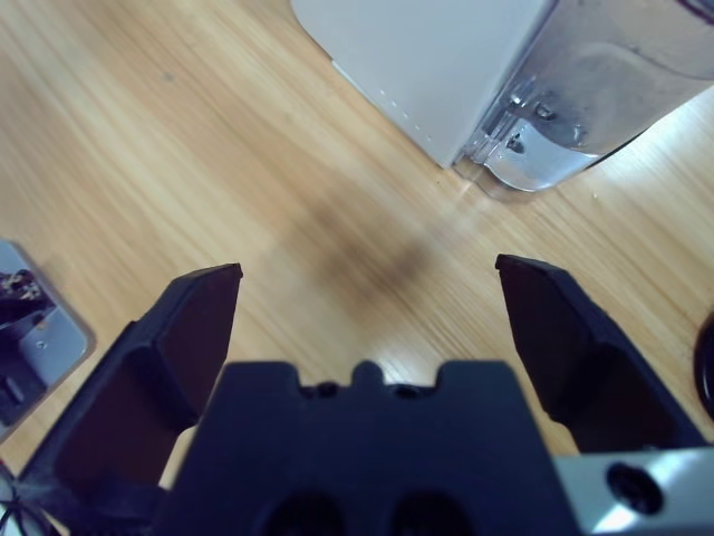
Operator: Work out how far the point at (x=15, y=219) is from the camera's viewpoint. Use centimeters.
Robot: 24.2 centimeters
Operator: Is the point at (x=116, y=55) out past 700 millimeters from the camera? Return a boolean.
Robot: false
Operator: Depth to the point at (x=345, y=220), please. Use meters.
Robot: 0.250 meters
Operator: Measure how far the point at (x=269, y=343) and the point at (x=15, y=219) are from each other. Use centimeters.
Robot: 21.7 centimeters
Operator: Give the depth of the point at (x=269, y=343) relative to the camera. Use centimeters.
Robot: 23.7 centimeters
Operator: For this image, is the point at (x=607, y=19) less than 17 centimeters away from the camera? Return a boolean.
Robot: true
